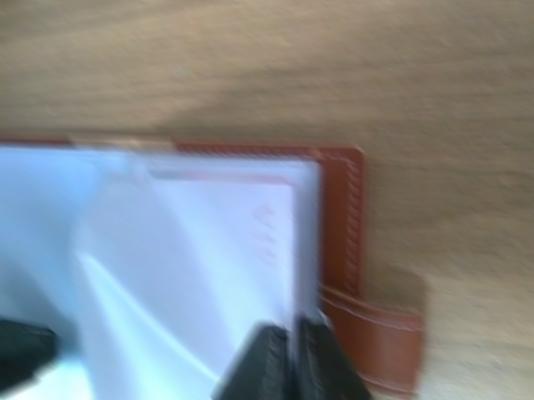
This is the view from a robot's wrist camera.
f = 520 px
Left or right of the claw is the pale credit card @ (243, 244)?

Left.

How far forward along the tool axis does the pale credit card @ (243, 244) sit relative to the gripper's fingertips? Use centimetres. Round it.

Approximately 4 cm.

